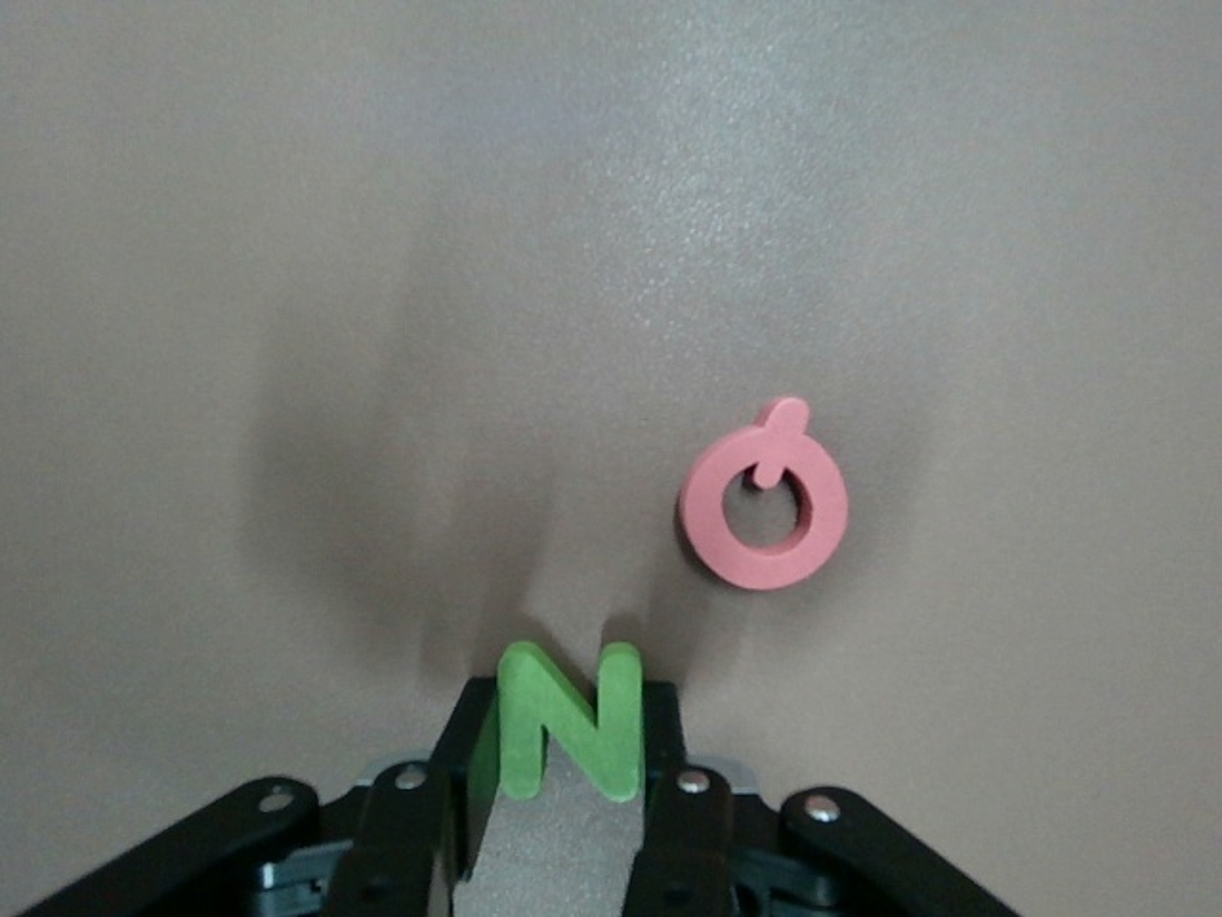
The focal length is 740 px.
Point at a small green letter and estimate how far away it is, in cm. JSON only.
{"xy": [541, 702], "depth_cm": 14.9}
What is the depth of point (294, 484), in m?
0.15
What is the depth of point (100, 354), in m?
0.15
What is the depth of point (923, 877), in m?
0.10
